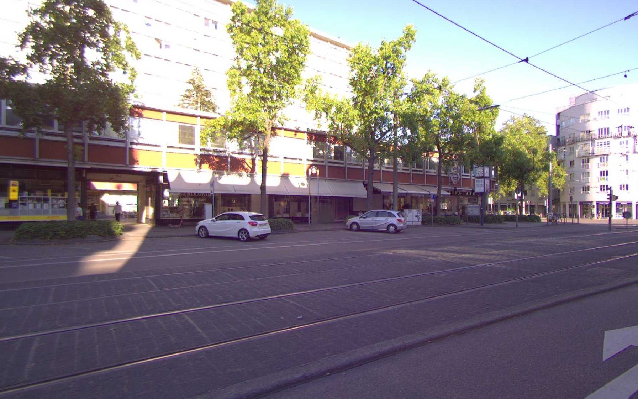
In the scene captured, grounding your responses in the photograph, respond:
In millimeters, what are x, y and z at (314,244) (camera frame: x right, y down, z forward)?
(-182, 1806, 14660)

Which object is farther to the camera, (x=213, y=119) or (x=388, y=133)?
(x=388, y=133)

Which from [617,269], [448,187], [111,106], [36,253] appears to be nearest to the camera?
[617,269]

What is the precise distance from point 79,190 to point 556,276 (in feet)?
85.2

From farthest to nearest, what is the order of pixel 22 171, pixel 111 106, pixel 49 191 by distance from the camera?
pixel 49 191 > pixel 22 171 > pixel 111 106

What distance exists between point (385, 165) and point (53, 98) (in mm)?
28353

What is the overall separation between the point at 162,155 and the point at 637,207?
290 feet

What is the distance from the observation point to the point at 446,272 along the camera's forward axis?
768cm

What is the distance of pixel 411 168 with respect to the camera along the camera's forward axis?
1693 inches

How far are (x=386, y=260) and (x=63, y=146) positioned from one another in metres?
21.0

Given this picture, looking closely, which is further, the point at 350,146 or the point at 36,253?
the point at 350,146

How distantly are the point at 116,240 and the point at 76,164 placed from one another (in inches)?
329

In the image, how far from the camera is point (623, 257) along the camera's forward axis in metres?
9.88

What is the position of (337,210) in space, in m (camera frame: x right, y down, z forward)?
(1.97, 1.11, 37.21)

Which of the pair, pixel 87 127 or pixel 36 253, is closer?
pixel 36 253

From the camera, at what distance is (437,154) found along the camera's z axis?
113 feet

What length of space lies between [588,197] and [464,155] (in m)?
54.3

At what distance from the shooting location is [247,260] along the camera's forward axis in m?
9.24

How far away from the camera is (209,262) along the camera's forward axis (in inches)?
356

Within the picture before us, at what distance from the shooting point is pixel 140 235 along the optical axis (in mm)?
18283

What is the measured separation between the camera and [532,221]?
37.1 metres

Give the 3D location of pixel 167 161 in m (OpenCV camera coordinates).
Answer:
(-10.38, -2.54, 24.41)

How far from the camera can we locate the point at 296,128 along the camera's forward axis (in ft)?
98.6
